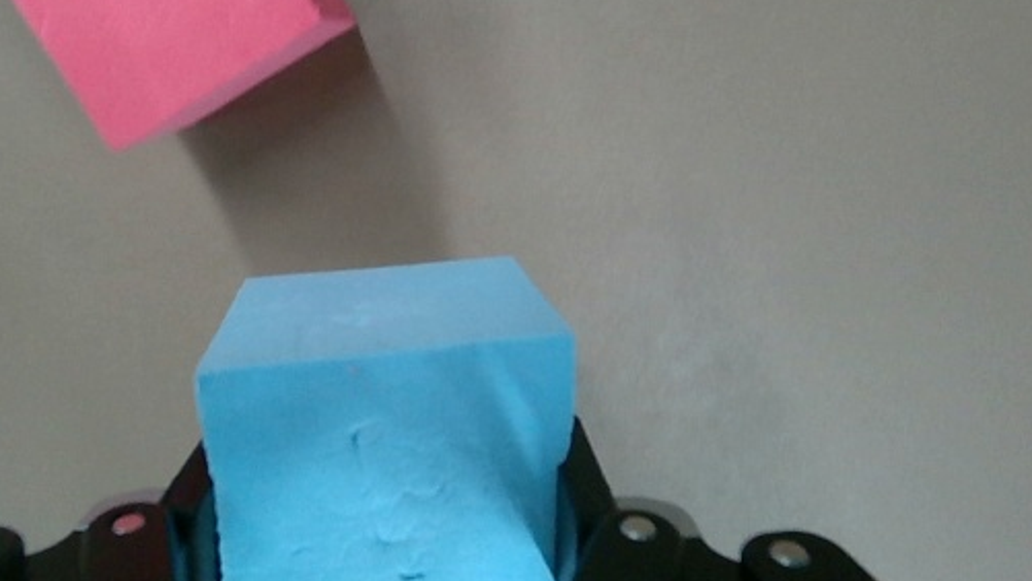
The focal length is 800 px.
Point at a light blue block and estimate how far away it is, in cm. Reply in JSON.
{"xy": [386, 406], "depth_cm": 12.5}
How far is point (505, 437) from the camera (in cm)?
12.9
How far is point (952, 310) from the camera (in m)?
0.256
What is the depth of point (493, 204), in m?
0.253
